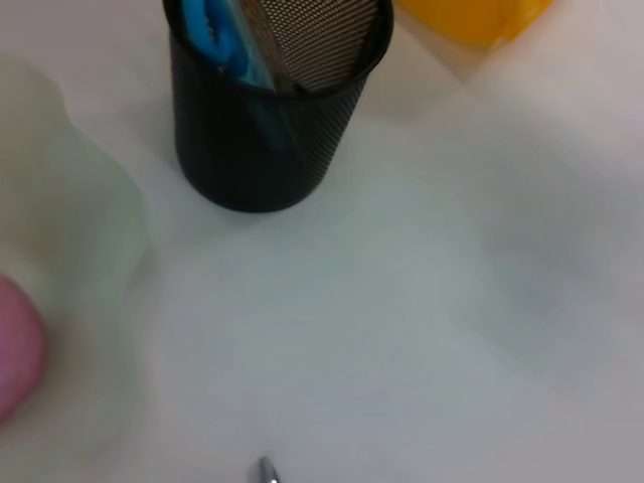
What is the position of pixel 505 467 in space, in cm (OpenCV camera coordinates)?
(8.5, 10.0, 27.7)

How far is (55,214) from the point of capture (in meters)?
0.261

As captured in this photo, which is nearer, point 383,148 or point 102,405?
point 102,405

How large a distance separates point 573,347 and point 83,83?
0.277 meters

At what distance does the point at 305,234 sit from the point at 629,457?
0.606ft

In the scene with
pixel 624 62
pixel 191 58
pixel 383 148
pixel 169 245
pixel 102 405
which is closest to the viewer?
pixel 191 58

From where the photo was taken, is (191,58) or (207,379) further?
(207,379)

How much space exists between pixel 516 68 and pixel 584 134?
0.054 metres

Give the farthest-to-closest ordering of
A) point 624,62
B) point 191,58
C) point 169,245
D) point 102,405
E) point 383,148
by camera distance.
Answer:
point 624,62
point 383,148
point 169,245
point 102,405
point 191,58

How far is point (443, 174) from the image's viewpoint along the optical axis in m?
0.327

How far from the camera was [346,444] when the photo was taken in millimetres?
268

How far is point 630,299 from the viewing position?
32.0cm

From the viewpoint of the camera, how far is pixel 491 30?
1.031 feet

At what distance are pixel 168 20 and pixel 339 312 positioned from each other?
0.484 ft

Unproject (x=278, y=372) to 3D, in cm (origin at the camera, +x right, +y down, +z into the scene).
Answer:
(-1.6, 5.8, 27.4)

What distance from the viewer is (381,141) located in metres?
0.328

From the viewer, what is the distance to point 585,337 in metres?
0.307

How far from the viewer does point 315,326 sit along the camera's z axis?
0.933 feet

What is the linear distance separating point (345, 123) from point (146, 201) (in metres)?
0.104

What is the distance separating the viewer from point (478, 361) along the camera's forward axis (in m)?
0.292

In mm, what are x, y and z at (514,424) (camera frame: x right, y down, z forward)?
(92, 83, 285)

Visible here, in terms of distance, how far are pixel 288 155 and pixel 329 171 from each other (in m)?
0.074

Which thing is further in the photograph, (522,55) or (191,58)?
(522,55)
